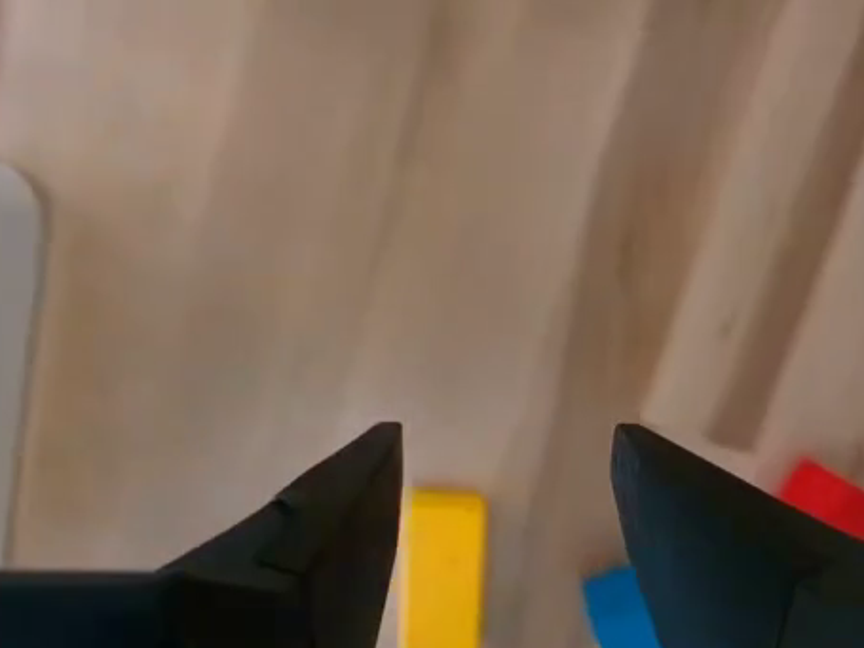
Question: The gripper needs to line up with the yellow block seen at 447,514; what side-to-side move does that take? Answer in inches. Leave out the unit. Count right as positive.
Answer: -0.6

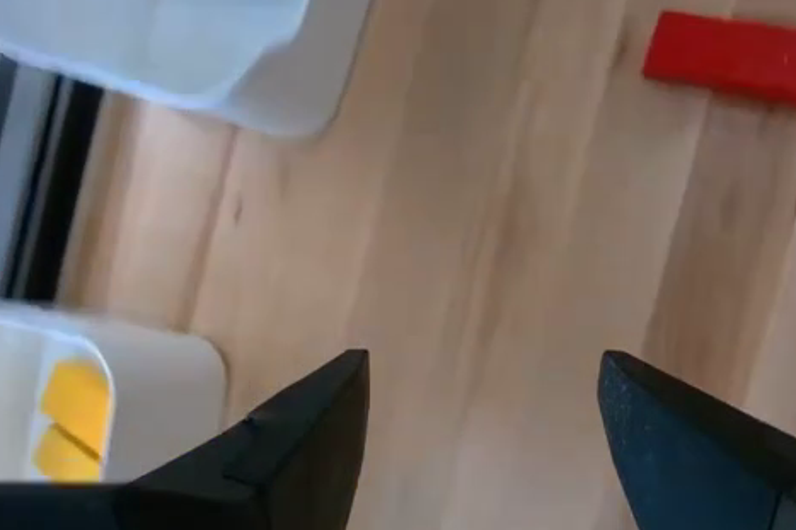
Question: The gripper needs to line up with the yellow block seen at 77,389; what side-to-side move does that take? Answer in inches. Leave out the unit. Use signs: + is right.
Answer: -8.2

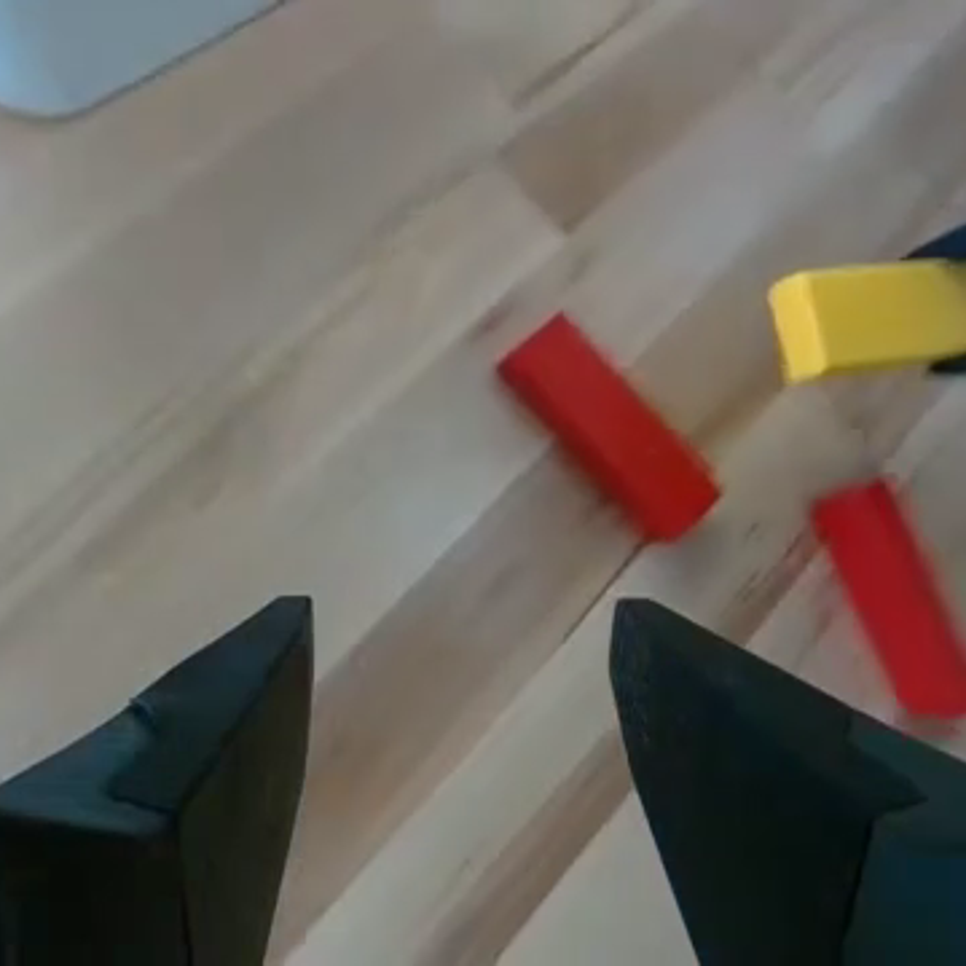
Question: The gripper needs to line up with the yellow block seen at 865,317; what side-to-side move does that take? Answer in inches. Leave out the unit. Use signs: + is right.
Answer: +4.8

